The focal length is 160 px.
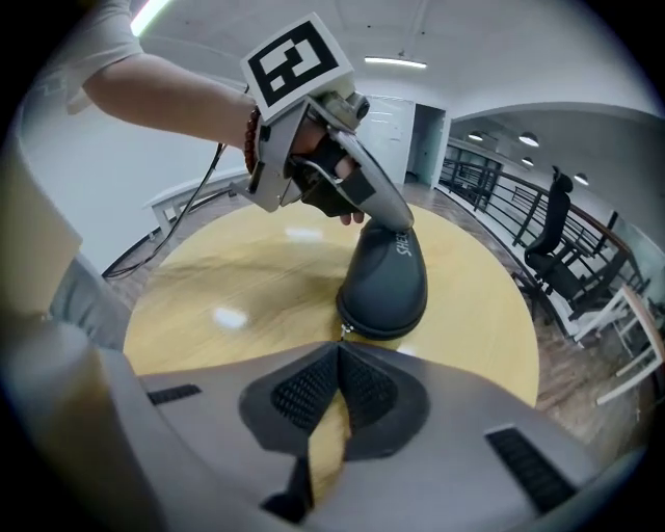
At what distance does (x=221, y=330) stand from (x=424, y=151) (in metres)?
5.95

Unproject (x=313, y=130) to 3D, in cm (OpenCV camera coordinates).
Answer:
(-1.7, -9.5, 9.2)

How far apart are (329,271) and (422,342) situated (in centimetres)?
12.5

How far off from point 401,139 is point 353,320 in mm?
4943

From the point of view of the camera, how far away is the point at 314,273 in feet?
0.61

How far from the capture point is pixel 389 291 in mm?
113

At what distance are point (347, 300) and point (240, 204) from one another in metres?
3.37

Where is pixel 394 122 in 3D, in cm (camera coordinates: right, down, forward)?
(147.1, -364.8, 312.1)

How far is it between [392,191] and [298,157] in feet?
0.26

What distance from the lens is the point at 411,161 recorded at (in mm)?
4456

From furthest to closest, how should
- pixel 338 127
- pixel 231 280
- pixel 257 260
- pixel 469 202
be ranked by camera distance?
pixel 469 202 → pixel 257 260 → pixel 231 280 → pixel 338 127

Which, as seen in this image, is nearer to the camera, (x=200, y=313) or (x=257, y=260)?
(x=200, y=313)

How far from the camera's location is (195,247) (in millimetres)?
229

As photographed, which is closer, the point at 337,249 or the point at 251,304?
the point at 251,304

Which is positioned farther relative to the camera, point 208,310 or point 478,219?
point 478,219

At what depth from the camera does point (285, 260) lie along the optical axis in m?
0.20

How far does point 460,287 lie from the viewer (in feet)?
0.56

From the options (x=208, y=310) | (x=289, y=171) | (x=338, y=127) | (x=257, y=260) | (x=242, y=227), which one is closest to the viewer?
(x=338, y=127)

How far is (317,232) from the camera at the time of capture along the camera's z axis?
0.867 ft

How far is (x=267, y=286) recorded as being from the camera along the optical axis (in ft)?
0.55

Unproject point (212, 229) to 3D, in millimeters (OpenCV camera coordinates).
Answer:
(-269, -73, 282)

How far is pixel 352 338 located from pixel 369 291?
0.156 ft

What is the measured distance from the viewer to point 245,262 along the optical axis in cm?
20.0
